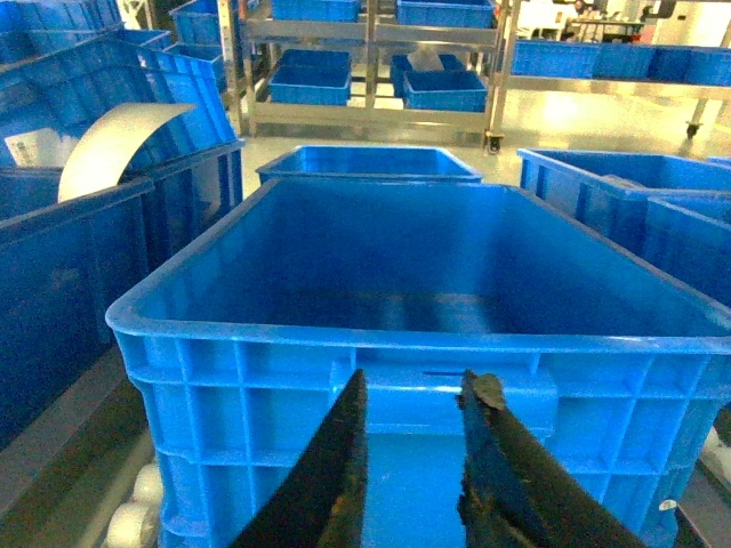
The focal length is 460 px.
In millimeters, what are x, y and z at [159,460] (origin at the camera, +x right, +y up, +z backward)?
(-114, -93, -238)

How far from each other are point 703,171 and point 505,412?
106.0 cm

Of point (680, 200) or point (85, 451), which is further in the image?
point (680, 200)

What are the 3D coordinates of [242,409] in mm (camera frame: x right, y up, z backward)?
(-63, -59, -215)

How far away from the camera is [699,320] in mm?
252

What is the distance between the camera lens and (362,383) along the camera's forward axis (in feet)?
0.312

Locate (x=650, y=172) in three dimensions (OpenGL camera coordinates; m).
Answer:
(0.611, 0.249, -1.025)

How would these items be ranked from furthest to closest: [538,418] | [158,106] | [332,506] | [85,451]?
[158,106] > [85,451] > [538,418] > [332,506]

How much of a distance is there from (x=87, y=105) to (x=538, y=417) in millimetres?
643

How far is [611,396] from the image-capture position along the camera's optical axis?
216 millimetres

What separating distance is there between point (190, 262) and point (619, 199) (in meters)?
0.549

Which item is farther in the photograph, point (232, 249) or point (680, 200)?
point (680, 200)

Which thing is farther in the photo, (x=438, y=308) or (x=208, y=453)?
(x=438, y=308)

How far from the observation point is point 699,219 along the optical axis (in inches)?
18.75

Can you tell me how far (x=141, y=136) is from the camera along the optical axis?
518mm

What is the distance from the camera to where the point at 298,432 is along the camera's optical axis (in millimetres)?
228

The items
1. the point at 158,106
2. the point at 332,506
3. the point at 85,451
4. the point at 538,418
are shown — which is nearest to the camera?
the point at 332,506

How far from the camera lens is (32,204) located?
568 millimetres

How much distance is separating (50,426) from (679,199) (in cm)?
70.0

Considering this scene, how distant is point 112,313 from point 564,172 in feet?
2.428

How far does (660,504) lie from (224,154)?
853 millimetres

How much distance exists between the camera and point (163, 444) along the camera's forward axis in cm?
23.3

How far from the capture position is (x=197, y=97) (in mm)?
809
